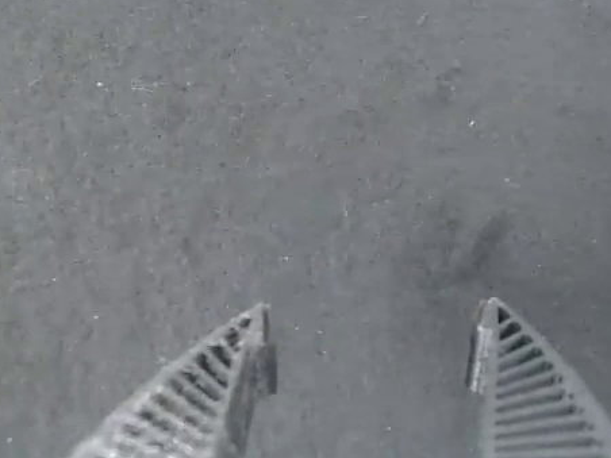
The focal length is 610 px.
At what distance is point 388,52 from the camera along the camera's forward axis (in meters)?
0.20

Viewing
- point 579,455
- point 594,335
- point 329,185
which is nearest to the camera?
point 579,455

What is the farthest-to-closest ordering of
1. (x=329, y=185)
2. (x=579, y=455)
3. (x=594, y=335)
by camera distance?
(x=329, y=185)
(x=594, y=335)
(x=579, y=455)

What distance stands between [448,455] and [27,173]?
0.16 meters

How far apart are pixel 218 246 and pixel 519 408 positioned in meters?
0.11

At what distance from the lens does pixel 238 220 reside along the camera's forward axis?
0.19 metres

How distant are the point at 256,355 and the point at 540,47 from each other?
13.3 cm

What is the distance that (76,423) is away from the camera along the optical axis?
180mm

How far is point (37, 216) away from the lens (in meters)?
0.20

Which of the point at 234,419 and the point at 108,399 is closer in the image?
the point at 234,419

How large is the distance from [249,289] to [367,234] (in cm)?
3.8

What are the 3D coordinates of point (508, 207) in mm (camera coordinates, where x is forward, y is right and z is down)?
(175, 59, -6)

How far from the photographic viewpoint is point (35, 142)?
0.21m

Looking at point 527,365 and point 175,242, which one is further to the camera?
point 175,242

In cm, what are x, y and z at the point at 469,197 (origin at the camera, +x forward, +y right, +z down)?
(17.8, 4.8, -0.9)

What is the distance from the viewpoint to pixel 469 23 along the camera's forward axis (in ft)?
0.63

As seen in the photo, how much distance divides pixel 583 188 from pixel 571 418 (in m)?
0.10

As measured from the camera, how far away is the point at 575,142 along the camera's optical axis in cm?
17.7

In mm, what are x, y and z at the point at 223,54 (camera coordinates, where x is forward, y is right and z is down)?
(205, -27, -57)

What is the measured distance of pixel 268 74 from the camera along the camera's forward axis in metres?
0.20

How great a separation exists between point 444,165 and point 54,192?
0.406ft

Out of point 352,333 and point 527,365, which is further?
point 352,333

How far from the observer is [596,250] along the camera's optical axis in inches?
6.60
